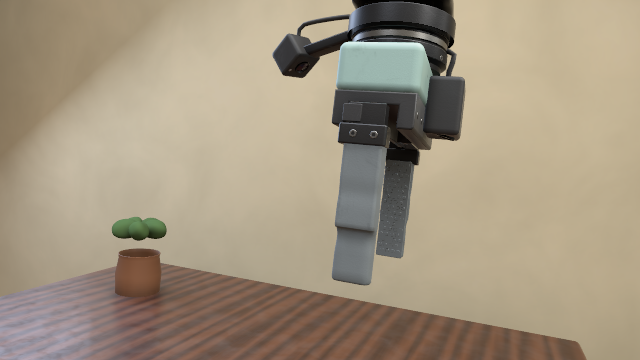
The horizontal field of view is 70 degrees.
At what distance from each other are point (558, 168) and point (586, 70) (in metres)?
0.28

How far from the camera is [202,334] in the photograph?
0.96 m

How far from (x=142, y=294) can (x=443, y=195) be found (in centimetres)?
90.7

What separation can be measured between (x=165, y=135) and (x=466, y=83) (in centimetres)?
112.9

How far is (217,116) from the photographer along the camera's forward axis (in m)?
1.72

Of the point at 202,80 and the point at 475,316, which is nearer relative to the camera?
the point at 475,316

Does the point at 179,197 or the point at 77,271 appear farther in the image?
the point at 77,271

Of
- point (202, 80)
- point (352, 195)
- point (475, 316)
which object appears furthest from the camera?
point (202, 80)

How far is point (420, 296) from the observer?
146.8 centimetres

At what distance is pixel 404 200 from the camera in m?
0.36

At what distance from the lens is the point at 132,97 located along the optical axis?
6.085 feet

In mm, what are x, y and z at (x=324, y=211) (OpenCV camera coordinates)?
(15, 108, 1576)

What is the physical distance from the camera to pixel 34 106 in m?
2.05

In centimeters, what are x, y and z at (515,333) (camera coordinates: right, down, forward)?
(46.8, 36.7, 110.3)

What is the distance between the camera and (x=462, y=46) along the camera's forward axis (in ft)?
4.60

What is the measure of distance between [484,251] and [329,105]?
0.68 meters

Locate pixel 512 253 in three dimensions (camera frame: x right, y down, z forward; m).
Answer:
(0.571, 0.218, 1.368)

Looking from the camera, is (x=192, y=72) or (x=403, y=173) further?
(x=192, y=72)

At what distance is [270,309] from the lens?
1143 mm

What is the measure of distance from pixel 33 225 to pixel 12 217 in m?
0.14

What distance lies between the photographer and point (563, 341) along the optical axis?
1075mm

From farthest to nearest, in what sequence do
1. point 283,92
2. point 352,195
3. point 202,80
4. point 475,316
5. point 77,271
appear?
point 77,271
point 202,80
point 283,92
point 475,316
point 352,195

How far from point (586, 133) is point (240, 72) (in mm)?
1134
